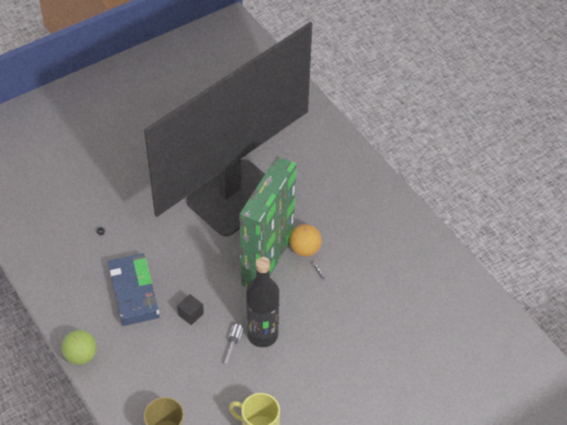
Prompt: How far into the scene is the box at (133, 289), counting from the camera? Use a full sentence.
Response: Along the camera's viewing axis, the box at (133, 289) is 8.9 ft out.

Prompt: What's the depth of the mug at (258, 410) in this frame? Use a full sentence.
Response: From the look of it, the mug at (258, 410) is 8.3 ft from the camera.

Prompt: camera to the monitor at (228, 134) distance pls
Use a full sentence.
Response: From where the picture was taken, the monitor at (228, 134) is about 8.9 ft away.

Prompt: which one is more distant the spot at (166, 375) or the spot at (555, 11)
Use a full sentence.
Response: For the spot at (166, 375) versus the spot at (555, 11), the deeper object is the spot at (555, 11).

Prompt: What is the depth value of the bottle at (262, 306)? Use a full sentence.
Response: From where the picture was taken, the bottle at (262, 306) is about 8.3 ft away.

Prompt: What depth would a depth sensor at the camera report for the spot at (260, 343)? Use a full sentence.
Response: The spot at (260, 343) appears at a camera distance of 8.7 ft.

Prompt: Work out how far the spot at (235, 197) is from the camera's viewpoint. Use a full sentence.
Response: From where the picture was taken, the spot at (235, 197) is about 9.6 ft away.

